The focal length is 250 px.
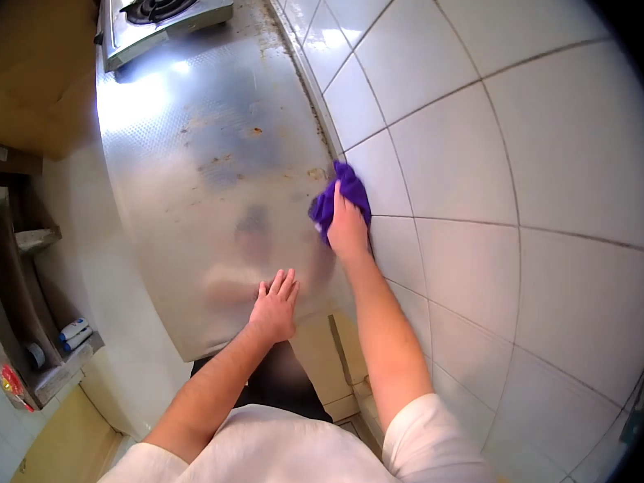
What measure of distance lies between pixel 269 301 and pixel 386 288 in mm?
240

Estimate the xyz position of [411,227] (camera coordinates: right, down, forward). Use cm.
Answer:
(15.3, -2.5, 41.3)

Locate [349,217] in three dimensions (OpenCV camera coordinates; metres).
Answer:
(0.058, -0.050, 0.526)

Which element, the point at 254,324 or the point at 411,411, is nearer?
the point at 411,411

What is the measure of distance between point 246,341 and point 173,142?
1.543 feet

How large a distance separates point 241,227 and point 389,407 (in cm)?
92.4

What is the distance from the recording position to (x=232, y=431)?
262 millimetres

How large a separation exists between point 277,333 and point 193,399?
0.221 metres

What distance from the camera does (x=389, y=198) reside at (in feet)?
1.470

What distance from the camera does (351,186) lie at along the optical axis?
517 millimetres

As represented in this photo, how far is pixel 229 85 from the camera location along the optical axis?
502 mm

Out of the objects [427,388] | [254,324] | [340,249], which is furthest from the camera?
[340,249]

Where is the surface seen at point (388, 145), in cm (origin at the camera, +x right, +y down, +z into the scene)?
(11.3, -15.8, 38.6)

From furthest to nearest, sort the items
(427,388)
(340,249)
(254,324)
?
(340,249), (254,324), (427,388)

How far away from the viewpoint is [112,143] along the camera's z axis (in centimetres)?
43.6

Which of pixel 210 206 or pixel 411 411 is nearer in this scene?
pixel 411 411

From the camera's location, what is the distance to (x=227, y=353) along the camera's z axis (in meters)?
0.355

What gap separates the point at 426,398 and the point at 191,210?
0.579 metres

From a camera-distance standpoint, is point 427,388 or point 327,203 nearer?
point 427,388

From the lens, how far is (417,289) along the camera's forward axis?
451mm

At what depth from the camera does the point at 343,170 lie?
0.538 m

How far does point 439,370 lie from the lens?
1.419ft

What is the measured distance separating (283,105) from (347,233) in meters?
0.340
